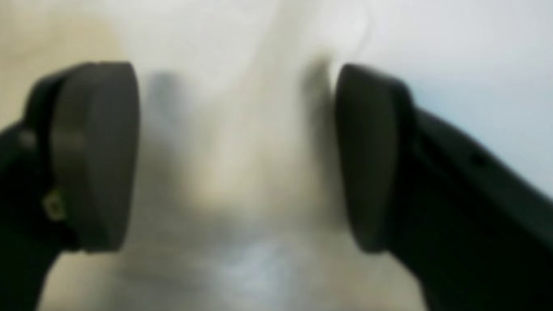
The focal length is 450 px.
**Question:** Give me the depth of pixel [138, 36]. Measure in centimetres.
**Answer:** 14.6 centimetres

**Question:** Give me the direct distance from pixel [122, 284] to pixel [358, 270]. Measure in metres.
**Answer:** 0.073 metres

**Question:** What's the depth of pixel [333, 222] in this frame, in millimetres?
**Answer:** 134 millimetres

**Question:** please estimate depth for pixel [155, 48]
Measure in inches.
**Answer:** 5.7 inches

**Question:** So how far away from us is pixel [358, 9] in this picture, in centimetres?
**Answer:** 13.8 centimetres

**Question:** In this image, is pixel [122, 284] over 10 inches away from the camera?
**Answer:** nope

